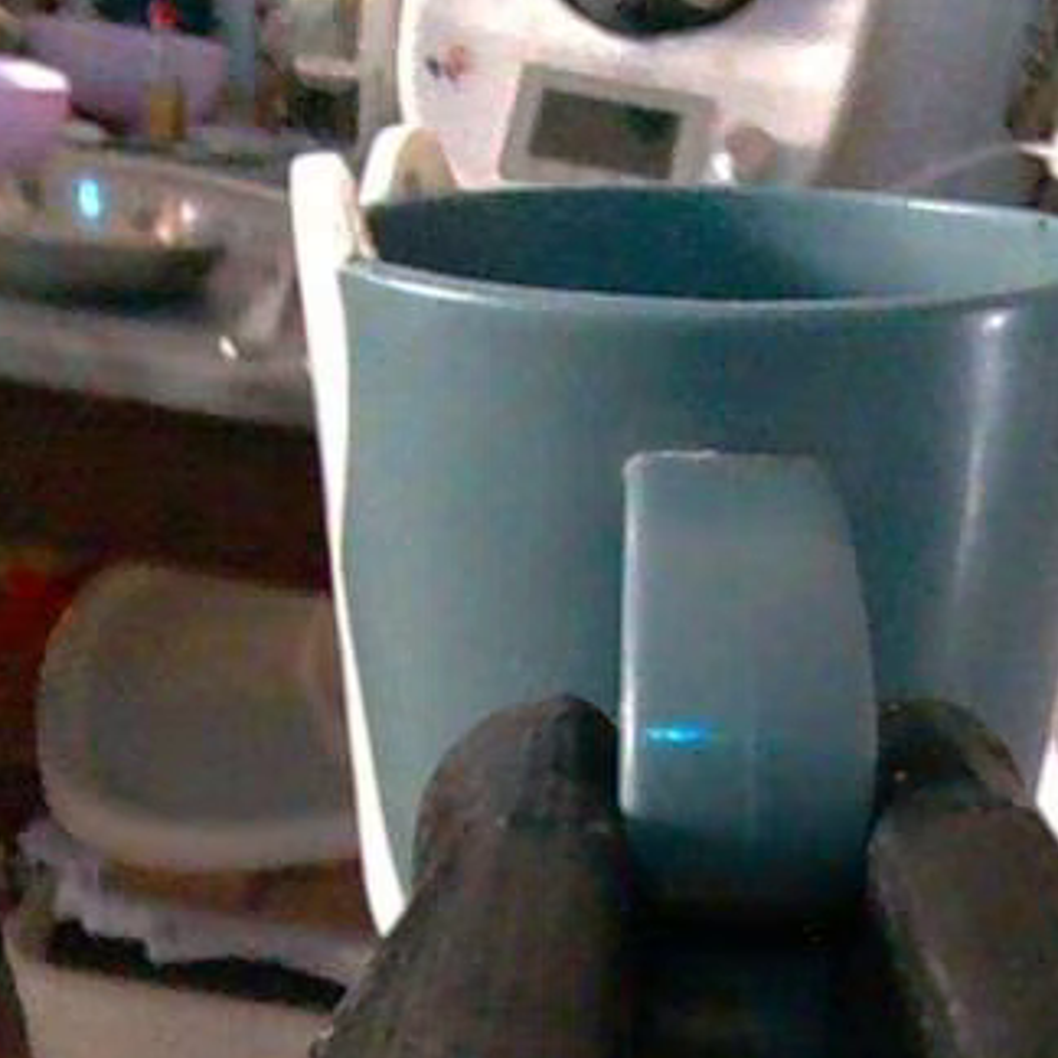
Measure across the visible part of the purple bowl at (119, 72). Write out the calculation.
Physical size ≈ 6.7 cm
Opposite edges: (111, 124), (127, 28)
Size in pixels = √((127 - 111)² + (124 - 28)²) = 97 px
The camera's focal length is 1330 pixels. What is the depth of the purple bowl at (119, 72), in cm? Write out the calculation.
Depth = focal length × physical size / size in pixels = 1330 × 6.7 / 97 = 91.9 cm
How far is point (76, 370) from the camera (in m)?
0.477
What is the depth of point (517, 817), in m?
0.076
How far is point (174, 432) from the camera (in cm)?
50.9
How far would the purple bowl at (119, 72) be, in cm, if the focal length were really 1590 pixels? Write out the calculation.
Depth = focal length × physical size / size in pixels = 1590 × 6.7 / 97 = 109.8 cm
